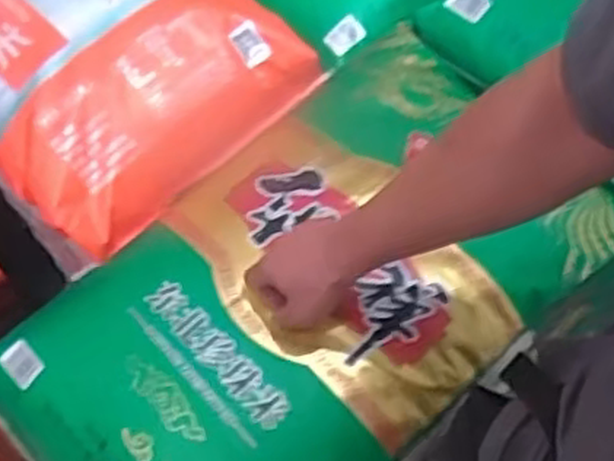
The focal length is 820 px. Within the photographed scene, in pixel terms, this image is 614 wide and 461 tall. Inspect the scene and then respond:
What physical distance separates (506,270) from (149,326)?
36.3 cm

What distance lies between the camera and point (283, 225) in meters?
0.835

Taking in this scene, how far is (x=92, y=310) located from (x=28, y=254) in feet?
2.418

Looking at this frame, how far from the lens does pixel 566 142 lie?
19.66 inches

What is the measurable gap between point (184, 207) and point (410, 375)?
292 millimetres

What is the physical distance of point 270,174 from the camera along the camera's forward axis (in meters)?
0.872

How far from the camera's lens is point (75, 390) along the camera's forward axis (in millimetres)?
774

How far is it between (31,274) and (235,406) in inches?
34.91

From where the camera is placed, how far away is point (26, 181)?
85.0cm

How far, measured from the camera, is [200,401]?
2.479 feet

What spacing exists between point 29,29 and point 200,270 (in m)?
0.343

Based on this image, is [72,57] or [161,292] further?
[72,57]

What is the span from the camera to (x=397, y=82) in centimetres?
92.4

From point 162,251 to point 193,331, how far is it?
100 millimetres

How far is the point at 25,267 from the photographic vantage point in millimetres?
1495

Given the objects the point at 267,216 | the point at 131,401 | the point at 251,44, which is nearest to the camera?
the point at 131,401

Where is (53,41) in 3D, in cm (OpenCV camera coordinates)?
(-28.1, -20.9, 90.2)

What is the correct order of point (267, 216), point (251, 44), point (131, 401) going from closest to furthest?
1. point (131, 401)
2. point (267, 216)
3. point (251, 44)

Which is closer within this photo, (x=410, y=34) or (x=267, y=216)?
(x=267, y=216)

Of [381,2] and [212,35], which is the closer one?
[212,35]

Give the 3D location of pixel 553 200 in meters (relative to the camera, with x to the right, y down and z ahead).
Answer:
(0.160, -0.019, 0.547)

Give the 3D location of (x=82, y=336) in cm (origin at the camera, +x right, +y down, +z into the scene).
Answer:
(-22.1, 10.4, 79.5)

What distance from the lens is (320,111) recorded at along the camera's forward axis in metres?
0.916
